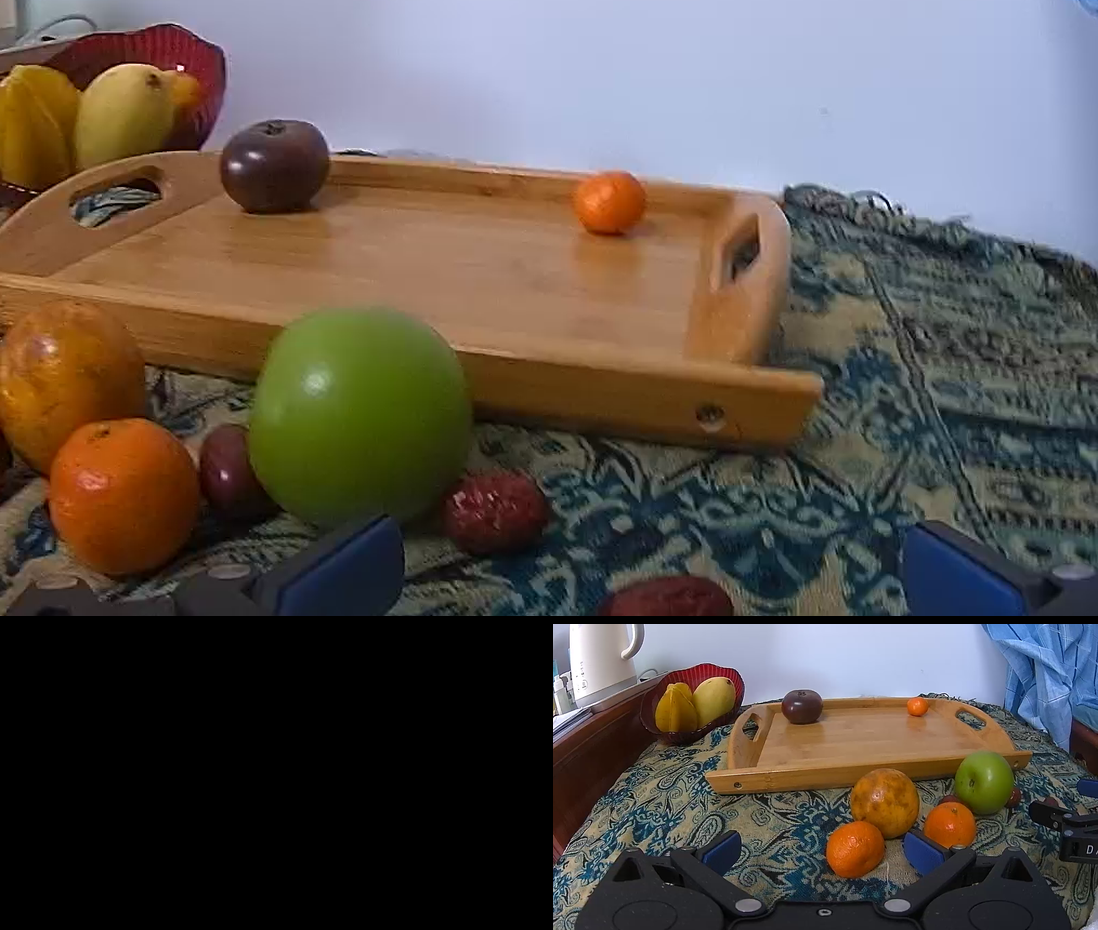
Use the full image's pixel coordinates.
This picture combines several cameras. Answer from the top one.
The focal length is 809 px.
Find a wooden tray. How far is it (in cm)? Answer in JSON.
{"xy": [470, 286], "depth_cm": 33.3}
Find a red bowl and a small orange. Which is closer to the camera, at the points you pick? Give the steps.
Red bowl: pixel (204, 65), depth ≈ 53.7 cm
Small orange: pixel (610, 202), depth ≈ 40.1 cm
Comparison: 40.1 < 53.7
Closer to the camera: small orange
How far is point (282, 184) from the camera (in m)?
0.402
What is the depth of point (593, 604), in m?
0.180
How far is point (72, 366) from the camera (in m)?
0.182
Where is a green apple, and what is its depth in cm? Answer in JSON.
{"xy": [357, 416], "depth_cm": 17.5}
